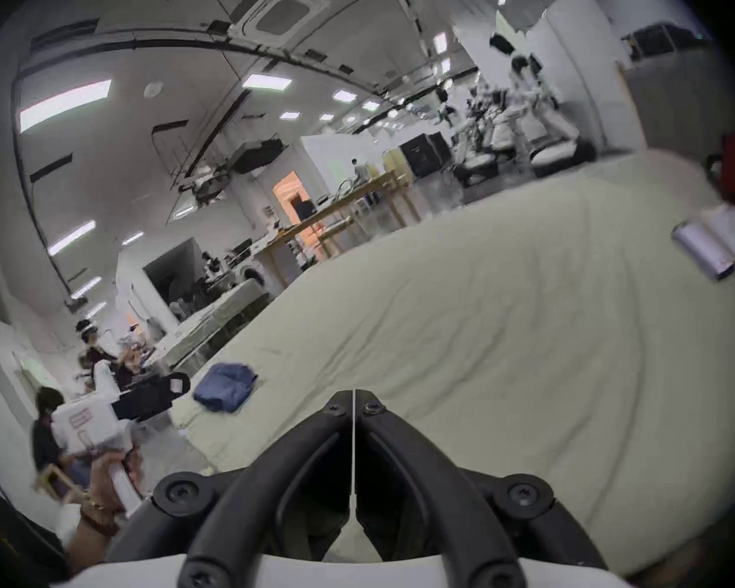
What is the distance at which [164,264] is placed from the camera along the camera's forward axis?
5498 mm

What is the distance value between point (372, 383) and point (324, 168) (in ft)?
24.995

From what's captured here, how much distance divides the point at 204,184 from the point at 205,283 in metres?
3.155

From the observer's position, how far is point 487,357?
0.310 meters

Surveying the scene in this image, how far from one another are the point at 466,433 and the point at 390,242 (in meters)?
0.937

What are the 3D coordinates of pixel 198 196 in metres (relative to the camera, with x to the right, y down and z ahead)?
(-5.316, -3.101, 6.162)

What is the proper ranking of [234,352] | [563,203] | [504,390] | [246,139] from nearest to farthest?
[504,390], [563,203], [234,352], [246,139]

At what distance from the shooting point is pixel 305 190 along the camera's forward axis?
23.263ft

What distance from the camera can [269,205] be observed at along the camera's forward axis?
774.2 centimetres

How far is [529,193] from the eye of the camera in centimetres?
72.6

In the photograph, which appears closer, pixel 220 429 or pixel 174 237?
pixel 220 429

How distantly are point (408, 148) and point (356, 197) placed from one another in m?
6.694

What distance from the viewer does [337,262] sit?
1316 mm

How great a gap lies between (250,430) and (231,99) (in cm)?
695.4

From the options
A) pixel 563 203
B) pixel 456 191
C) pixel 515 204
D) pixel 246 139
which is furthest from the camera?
pixel 246 139

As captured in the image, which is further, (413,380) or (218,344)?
(218,344)

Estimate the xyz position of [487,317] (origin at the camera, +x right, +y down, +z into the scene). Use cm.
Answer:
(19.8, 3.9, 37.6)

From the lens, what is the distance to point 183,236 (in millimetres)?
5785

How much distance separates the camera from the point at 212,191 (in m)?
6.438

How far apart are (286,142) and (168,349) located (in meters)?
8.110

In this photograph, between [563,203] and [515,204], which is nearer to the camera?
[563,203]

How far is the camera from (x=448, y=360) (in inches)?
13.57

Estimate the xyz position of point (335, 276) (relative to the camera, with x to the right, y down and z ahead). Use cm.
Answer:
(-14.1, -7.7, 107.2)
